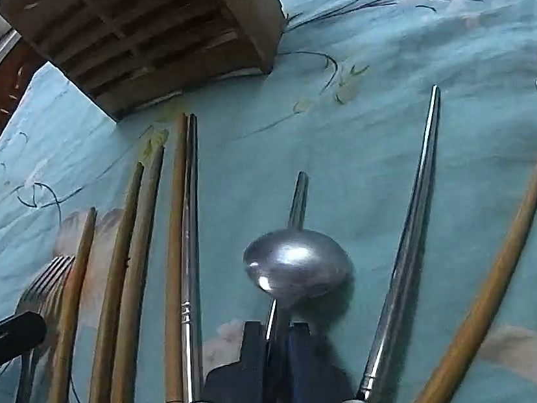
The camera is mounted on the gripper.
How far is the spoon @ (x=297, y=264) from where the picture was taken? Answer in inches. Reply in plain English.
Measured from the camera, the spoon @ (x=297, y=264) is 5.0 inches away.
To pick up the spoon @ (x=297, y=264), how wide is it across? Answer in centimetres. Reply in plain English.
To grasp the spoon @ (x=297, y=264), the gripper must open about 3.1 centimetres.
